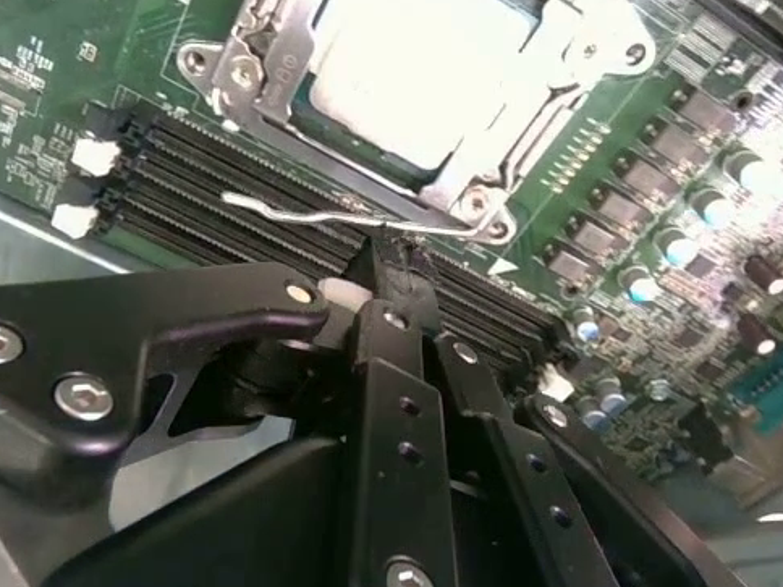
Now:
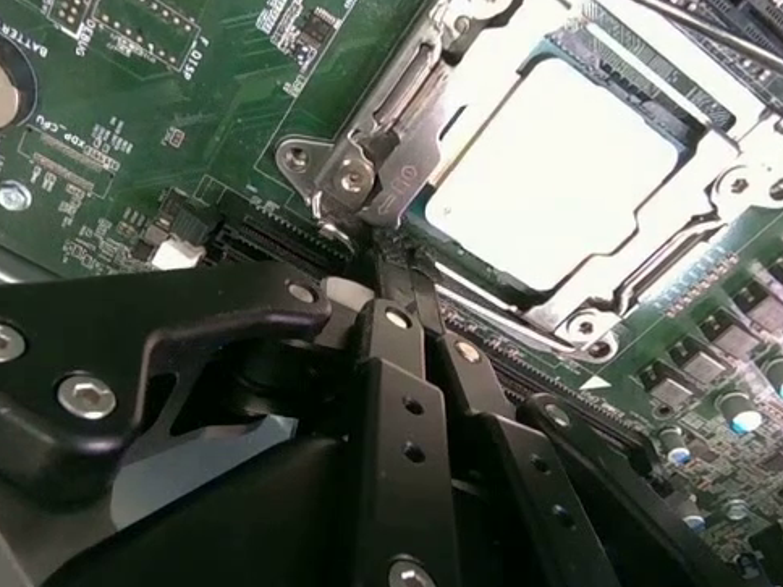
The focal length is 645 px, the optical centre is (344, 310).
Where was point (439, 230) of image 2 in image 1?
[326, 116]
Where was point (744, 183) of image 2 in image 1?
[595, 49]
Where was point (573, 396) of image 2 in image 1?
[483, 282]
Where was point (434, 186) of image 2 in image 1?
[314, 73]
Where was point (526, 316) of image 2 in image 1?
[421, 198]
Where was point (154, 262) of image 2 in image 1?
[74, 160]
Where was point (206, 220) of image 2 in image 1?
[114, 117]
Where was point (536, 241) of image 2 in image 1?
[414, 120]
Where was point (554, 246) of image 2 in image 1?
[431, 124]
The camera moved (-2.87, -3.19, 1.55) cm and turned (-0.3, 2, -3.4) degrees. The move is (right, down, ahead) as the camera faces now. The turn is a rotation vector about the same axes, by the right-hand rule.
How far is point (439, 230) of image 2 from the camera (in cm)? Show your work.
Same point in image 1: (326, 116)
Lens distortion: small
Corrected for the turn = (326, 116) rotated by (0.3, -2, 3.4) degrees = (315, 111)
Shift in x = 315 - 439 = -124 px
Pixels from centre = 315 - 344 = -29 px
Depth = (focal length * move right - pixels from centre * move ahead) / shift = (645 * (-2.87) - (-29) * 1.55) / (-124) = (-1851.15 - (-44.95)) / (-124) = -1806.2 / (-124) = 14.6 cm
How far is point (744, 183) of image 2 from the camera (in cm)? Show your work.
Same point in image 1: (595, 49)
Lens distortion: small
Corrected for the turn = (595, 49) rotated by (0.3, -2, 3.4) degrees = (585, 63)
Shift in x = 585 - 744 = -159 px
Pixels from centre = 585 - 344 = 241 px
Depth = (focal length * move right - pixels from centre * move ahead) / shift = (645 * (-2.87) - 241 * 1.55) / (-159) = (-1851.15 - 373.55) / (-159) = -2224.7 / (-159) = 14.0 cm
